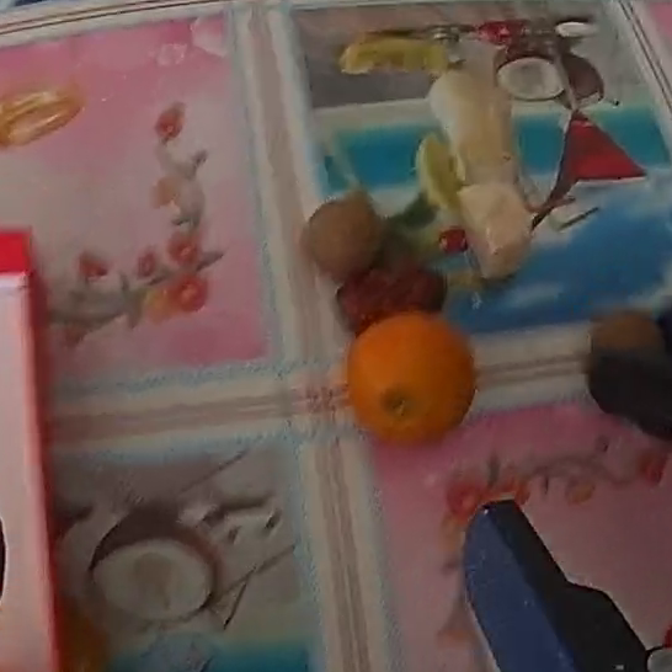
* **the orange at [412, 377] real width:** 3.1 cm
